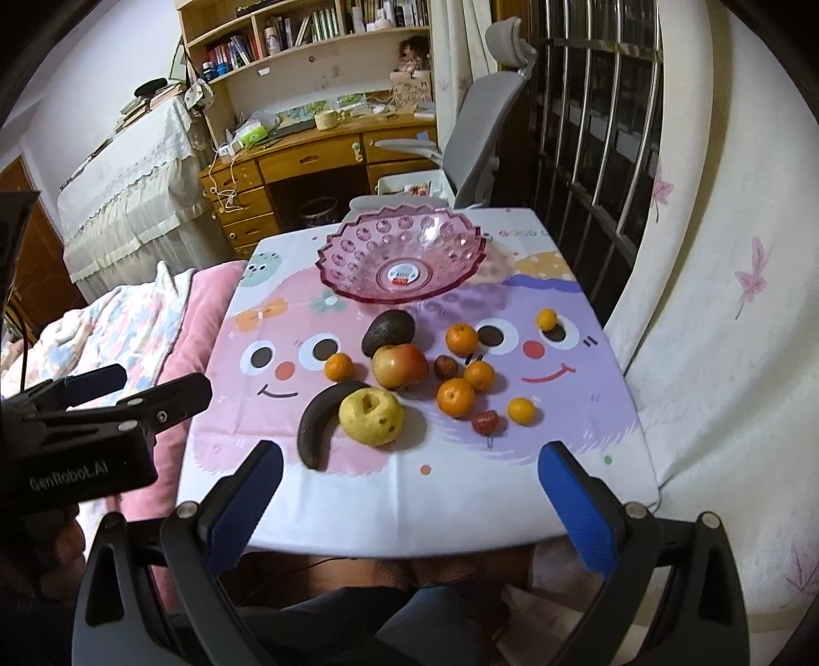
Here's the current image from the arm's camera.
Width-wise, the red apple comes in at 6.5cm.
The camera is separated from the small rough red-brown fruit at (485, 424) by 34.9cm.
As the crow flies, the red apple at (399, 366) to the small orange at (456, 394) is 7.4cm.
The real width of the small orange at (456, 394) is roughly 4.5cm.
